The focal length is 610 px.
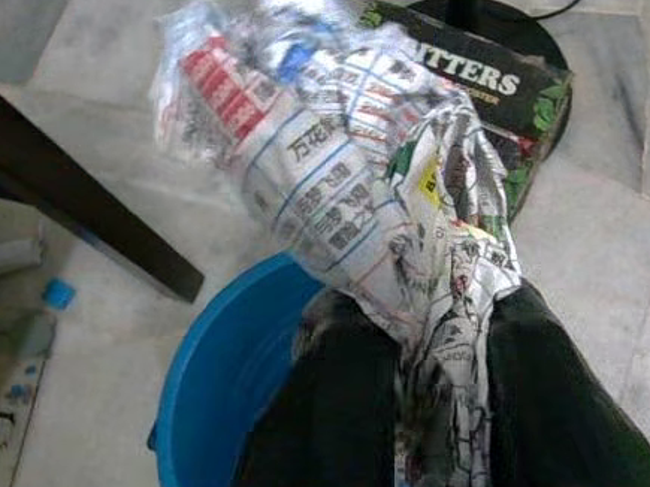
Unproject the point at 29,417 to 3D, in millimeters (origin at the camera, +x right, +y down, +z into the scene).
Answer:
(-331, 197, 702)

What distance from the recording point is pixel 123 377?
707 mm

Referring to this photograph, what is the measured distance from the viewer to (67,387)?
2.336 feet

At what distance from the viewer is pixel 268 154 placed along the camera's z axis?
0.072 m

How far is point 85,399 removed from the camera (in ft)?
2.314

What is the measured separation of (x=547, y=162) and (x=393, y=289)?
68.9 centimetres

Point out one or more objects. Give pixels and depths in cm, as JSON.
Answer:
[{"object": "crumpled wrapper", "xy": [344, 188], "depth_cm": 7.1}]

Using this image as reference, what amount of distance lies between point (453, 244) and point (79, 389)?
0.720 m

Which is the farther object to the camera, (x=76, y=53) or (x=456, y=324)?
(x=76, y=53)

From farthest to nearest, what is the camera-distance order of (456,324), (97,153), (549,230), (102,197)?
(97,153)
(549,230)
(102,197)
(456,324)

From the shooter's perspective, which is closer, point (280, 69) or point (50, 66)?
point (280, 69)

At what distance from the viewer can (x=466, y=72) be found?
57.9 cm

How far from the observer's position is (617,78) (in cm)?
72.1

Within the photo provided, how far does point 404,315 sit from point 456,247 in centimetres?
1.1

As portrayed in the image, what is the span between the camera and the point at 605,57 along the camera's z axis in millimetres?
731

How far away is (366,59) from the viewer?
8.5 cm

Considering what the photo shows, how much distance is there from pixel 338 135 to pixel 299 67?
12 millimetres

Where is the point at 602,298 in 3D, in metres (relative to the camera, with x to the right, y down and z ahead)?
(0.311, 0.061, 0.648)
